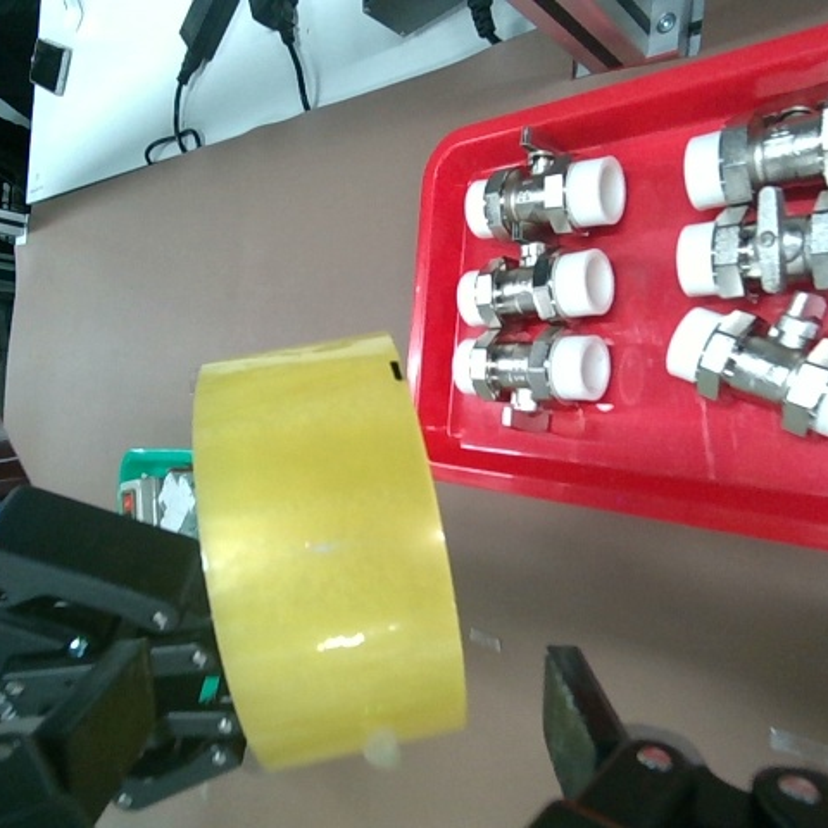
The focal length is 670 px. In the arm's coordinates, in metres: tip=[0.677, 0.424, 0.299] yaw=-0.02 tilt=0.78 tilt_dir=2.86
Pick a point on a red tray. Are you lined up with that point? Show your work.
Red tray: pixel (661, 452)
Spot straight below the gripper: (739, 542)
Error right in the picture ≈ -0.042 m
Error up in the picture ≈ 0.052 m
Picture right, in the arm's axes = (cos(yaw), sin(yaw)) = (cos(-0.02), sin(-0.02)) = (1.000, -0.020)
Picture up, in the arm's axes = (-sin(yaw), cos(yaw)) = (0.020, 1.000)
Move = error right × picture right + error up × picture up = -0.042 × (1.000, -0.020) + 0.052 × (0.020, 1.000) = (-0.041, 0.053) m
Target = tip + move = (0.677, 0.424) + (-0.041, 0.053) = (0.636, 0.477) m
Distance to move = √((-0.041)² + 0.053²) = 0.067 m
Lined up (within 0.02 m)? 0.067 ≥ 0.02, so no
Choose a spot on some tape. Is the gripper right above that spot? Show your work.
Tape: pixel (319, 521)
Spot straight below the gripper: (739, 542)
Error right in the picture ≈ 0.021 m (measured in the arm's xy plane; from this camera angle, the point appears left of the landing spot)
Error up in the picture ≈ 0.037 m
Picture right, in the arm's axes = (cos(yaw), sin(yaw)) = (cos(-0.02), sin(-0.02)) = (1.000, -0.020)
Picture up, in the arm's axes = (-sin(yaw), cos(yaw)) = (0.020, 1.000)
Move = error right × picture right + error up × picture up = 0.021 × (1.000, -0.020) + 0.037 × (0.020, 1.000) = (0.022, 0.037) m
Target = tip + move = (0.677, 0.424) + (0.022, 0.037) = (0.699, 0.461) m
Distance to move = √(0.022² + 0.037²) = 0.043 m
Lined up (within 0.02 m)? 0.043 ≥ 0.02, so no
